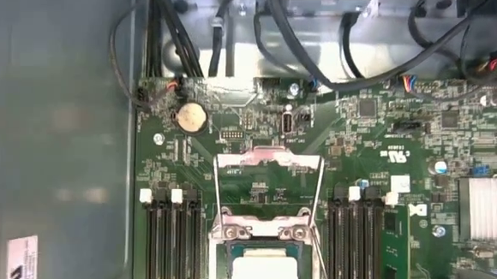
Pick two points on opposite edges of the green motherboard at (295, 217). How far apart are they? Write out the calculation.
Physical span ≈ 22.5 cm
Edges: (135, 217), (460, 218)
Span in the image = √((460 - 135)² + (218 - 217)²) = 325 px
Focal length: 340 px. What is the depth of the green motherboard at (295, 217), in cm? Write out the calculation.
Distance from the camera = focal length × physical span / span in the image = 340 × 22.5 / 325 = 23.5 cm
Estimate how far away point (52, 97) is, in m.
0.141
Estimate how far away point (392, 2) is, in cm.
25.1
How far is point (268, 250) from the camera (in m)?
0.226
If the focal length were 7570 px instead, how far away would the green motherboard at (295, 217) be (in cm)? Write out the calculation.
Distance from the camera = focal length × physical span / span in the image = 7570 × 22.5 / 325 = 524.1 cm
